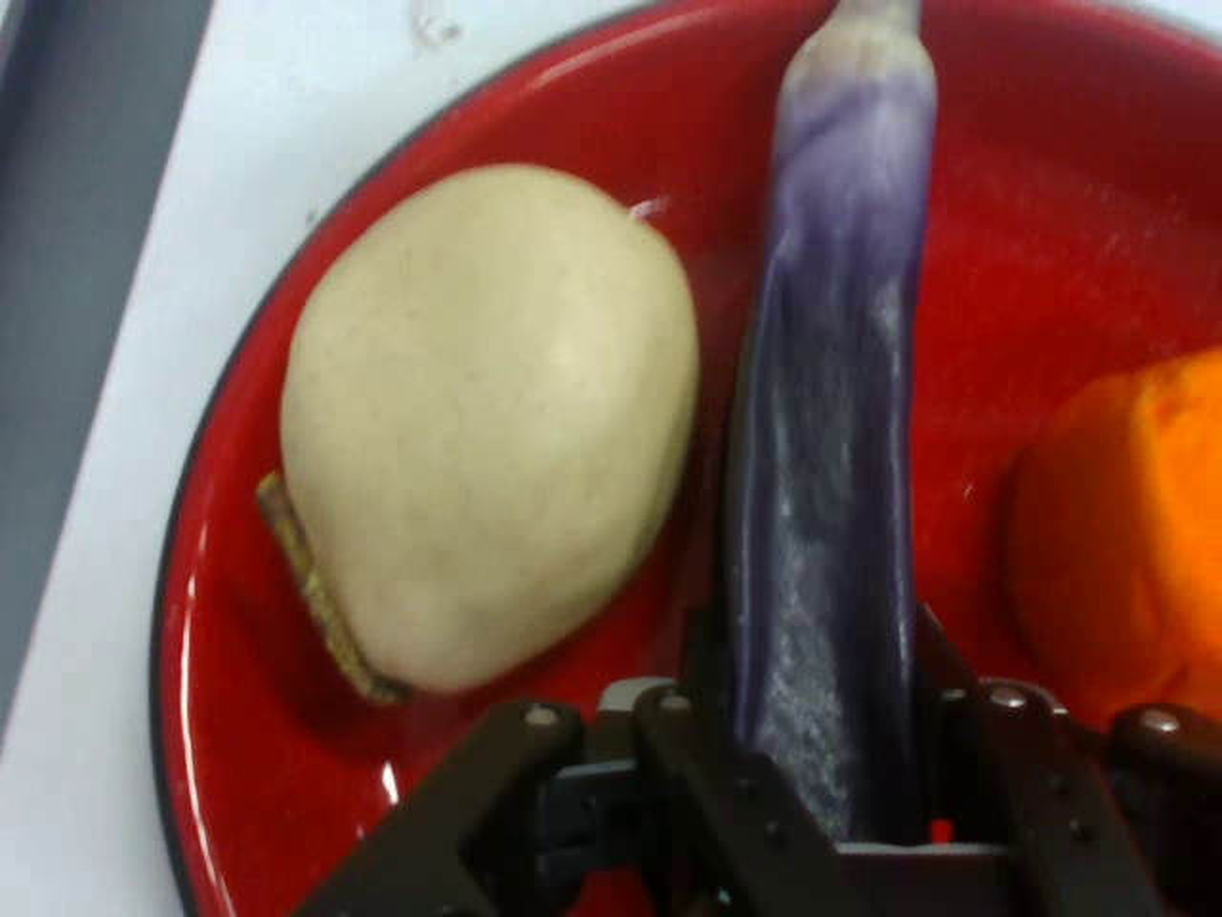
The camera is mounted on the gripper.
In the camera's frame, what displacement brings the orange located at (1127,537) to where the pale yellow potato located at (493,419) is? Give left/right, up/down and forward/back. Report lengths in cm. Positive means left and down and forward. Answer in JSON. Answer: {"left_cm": 10, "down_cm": -2, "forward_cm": 1}
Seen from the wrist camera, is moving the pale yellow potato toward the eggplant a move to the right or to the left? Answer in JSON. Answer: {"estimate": "right"}
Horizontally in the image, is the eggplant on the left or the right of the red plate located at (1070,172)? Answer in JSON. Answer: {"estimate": "left"}
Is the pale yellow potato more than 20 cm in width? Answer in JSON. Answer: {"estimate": false}
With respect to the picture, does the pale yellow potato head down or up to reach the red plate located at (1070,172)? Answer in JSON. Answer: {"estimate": "up"}
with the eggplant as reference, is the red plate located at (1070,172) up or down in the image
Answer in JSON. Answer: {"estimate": "up"}
